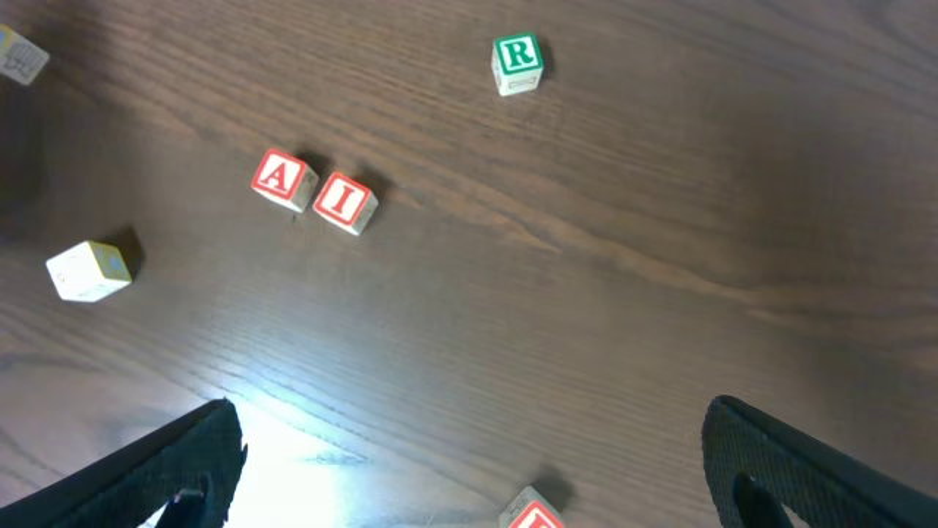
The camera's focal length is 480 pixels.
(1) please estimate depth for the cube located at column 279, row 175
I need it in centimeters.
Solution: 32.5cm, roughly.
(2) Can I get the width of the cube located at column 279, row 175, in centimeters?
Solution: About 3.8cm.
